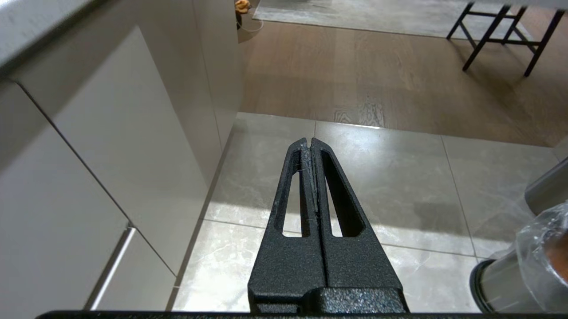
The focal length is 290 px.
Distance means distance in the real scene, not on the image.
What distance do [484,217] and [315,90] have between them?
100.8 cm

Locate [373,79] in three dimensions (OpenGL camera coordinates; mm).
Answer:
(540, 494, -1719)

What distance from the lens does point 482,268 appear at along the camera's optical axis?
3.133 ft

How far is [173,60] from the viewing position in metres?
0.648

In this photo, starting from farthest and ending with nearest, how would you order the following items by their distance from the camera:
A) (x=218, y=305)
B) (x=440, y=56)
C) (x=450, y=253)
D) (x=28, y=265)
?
(x=440, y=56), (x=450, y=253), (x=218, y=305), (x=28, y=265)

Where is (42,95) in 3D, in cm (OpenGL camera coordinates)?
(-28.7, 8.0, -34.4)

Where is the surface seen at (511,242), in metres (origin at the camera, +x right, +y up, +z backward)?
(0.837, -0.294, -1.048)

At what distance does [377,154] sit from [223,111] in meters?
0.708

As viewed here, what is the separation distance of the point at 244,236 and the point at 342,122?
767 millimetres

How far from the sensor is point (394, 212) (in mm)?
1123

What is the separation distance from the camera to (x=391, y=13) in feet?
7.689

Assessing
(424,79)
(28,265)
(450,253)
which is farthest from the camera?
(424,79)

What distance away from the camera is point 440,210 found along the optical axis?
1135 mm

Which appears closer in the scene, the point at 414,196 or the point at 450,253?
the point at 450,253

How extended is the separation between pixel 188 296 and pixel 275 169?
1.888ft

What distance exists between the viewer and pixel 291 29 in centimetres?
212.9

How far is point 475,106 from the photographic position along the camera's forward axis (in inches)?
62.07

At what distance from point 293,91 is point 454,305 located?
1205 mm

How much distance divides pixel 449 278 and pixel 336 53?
1476 millimetres

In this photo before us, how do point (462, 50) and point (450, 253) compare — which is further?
point (462, 50)

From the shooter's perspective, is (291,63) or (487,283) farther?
(291,63)

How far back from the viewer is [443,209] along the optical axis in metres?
1.139

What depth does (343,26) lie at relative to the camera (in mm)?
2168
